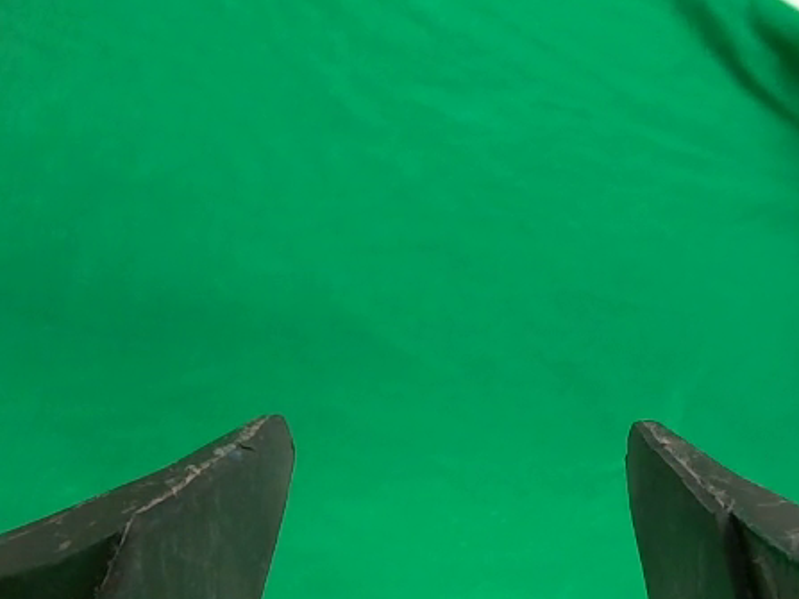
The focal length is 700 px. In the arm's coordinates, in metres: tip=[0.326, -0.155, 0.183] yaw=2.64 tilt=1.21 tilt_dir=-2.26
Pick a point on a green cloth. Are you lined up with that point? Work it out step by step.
Green cloth: pixel (470, 197)
Where the gripper would land if lowered straight down: (298, 496)
Error right in the image: about 0.074 m
Error up in the image: about 0.150 m
Image right, in the arm's axes = (cos(yaw), sin(yaw)) = (cos(2.64), sin(2.64)) = (-0.877, 0.481)
Image up, in the arm's axes = (-sin(yaw), cos(yaw)) = (-0.481, -0.877)
Move = error right * image right + error up * image up = 0.074 * (-0.877, 0.481) + 0.150 * (-0.481, -0.877) = (-0.137, -0.096) m
Target = tip + move = (0.326, -0.155) + (-0.137, -0.096) = (0.189, -0.251) m
Distance to move = sqrt((-0.137)^2 + (-0.096)^2) = 0.167 m
Lined up (within 0.02 m)? 0.167 >= 0.02, so no
